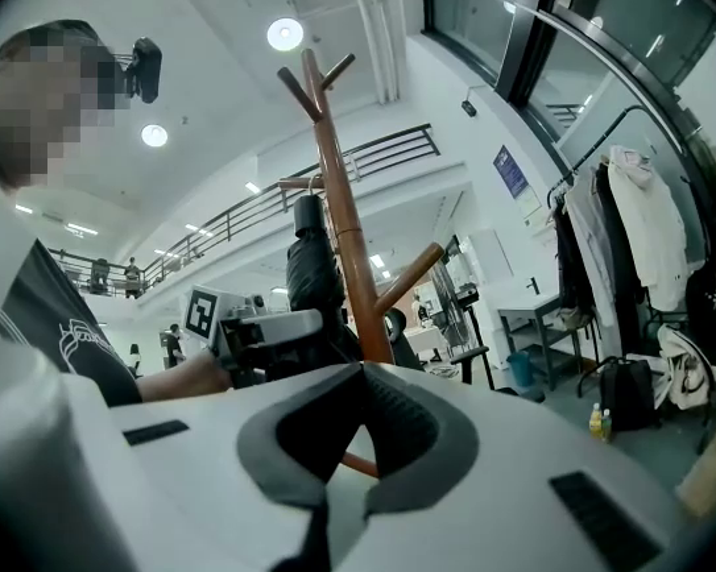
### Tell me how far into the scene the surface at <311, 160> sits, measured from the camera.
The scene depth at the surface at <311, 160> is 3.00 m.

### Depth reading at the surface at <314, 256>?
Relative to the camera, the surface at <314, 256> sits at a depth of 0.22 m.

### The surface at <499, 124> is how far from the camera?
From the viewpoint of this photo, the surface at <499, 124> is 1.18 m away.

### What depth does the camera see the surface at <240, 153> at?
The surface at <240, 153> lies at roughly 3.37 m from the camera.

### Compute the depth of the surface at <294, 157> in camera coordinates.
The camera's distance to the surface at <294, 157> comes out to 3.11 m.

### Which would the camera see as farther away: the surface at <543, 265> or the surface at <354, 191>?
Measured from the camera, the farther of the surface at <543, 265> and the surface at <354, 191> is the surface at <354, 191>.

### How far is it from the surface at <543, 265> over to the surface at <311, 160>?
distance from the surface at <543, 265> to the surface at <311, 160> is roughly 3.57 m

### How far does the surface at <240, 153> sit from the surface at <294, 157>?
The surface at <240, 153> lies at a distance from the surface at <294, 157> of about 1.47 m.

